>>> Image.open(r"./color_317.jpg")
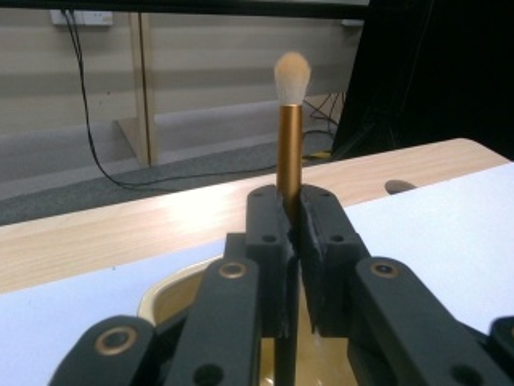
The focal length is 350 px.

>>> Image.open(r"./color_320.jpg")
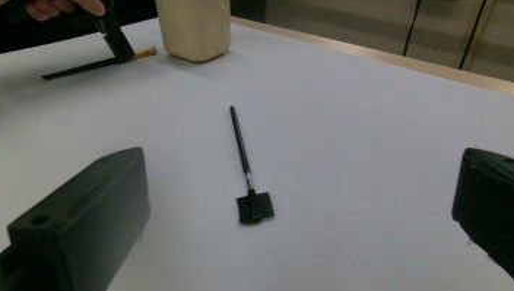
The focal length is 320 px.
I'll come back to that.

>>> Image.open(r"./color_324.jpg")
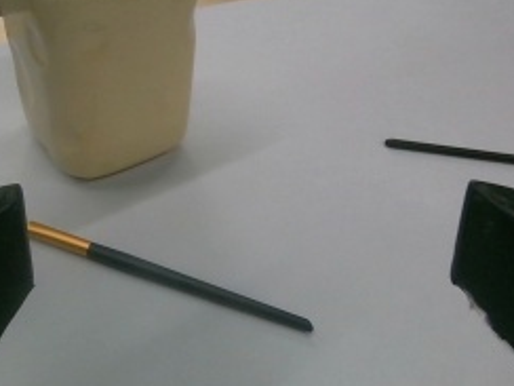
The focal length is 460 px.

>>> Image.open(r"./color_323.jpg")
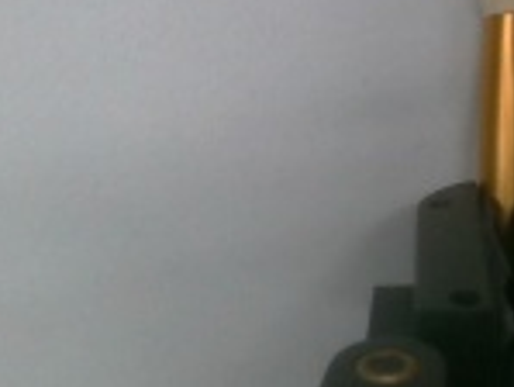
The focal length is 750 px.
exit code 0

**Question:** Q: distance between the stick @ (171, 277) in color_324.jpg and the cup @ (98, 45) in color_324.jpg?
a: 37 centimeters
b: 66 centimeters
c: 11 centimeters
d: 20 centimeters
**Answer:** c: 11 centimeters

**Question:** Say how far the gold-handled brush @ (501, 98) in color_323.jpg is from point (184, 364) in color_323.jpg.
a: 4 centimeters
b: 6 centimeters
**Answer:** b: 6 centimeters

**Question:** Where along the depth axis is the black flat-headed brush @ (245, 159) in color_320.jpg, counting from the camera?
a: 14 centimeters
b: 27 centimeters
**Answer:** b: 27 centimeters

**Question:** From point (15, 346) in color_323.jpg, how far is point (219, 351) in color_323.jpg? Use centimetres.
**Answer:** 3 centimeters

